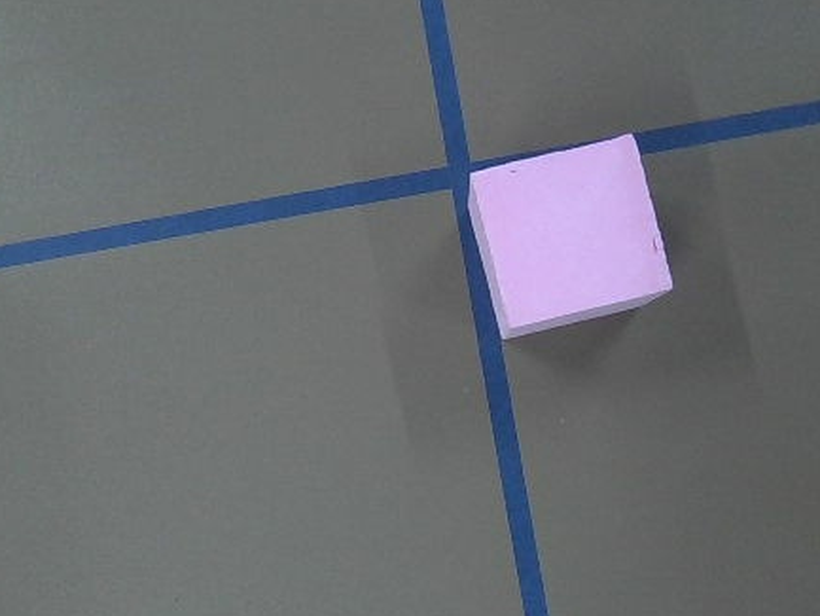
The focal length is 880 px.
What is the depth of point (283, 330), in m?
0.392
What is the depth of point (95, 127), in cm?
39.9
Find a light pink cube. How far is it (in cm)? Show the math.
Position in the image: (567, 237)
Opposite edges: (482, 257), (656, 214)
Span in the image = √((656 − 482)² + (257 − 214)²) = 179 px
Real span ≈ 6.6 cm
Distance = focal length × real span / span in the image = 880 × 6.6 / 179 = 32.4 cm
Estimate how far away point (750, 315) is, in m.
0.382
